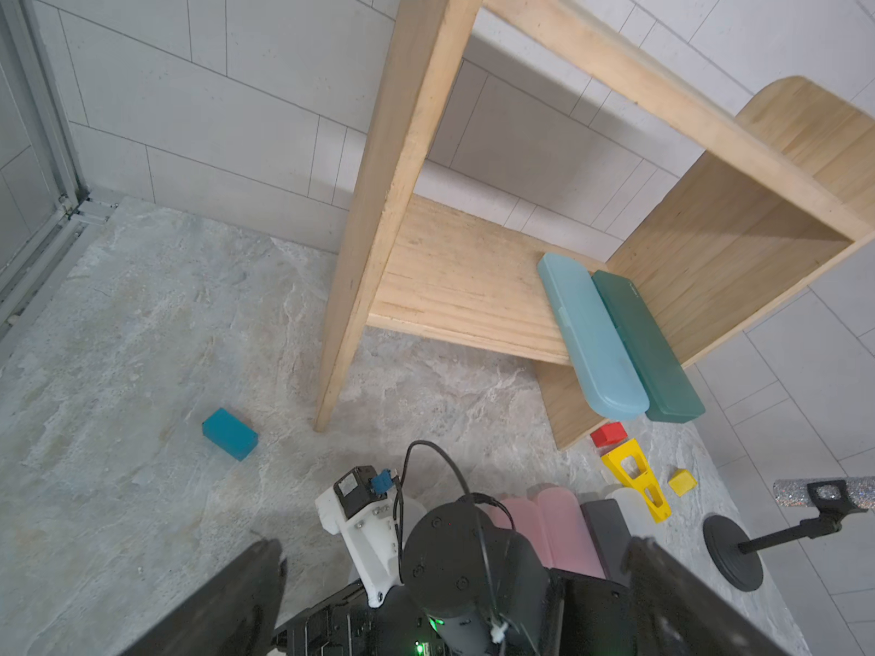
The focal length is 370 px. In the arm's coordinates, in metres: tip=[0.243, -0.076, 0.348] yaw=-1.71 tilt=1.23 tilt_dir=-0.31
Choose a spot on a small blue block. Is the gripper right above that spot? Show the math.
Small blue block: pixel (235, 438)
Where the gripper would land: (318, 634)
Offset right in the picture ≈ -0.105 m
Offset up in the picture ≈ 0.159 m
Picture right, in the arm's axes = (cos(yaw), sin(yaw)) = (cos(-1.71), sin(-1.71)) = (-0.139, -0.990)
Picture up, in the arm's axes = (-sin(yaw), cos(yaw)) = (0.990, -0.139)
Move = offset right × picture right + offset up × picture up = -0.105 × (-0.139, -0.990) + 0.159 × (0.990, -0.139) = (0.172, 0.082) m
Target = tip + move = (0.243, -0.076) + (0.172, 0.082) = (0.415, 0.006) m
Distance to move = √(0.172² + 0.082²) = 0.191 m
Lined up (within 0.02 m)? 0.191 ≥ 0.02, so no
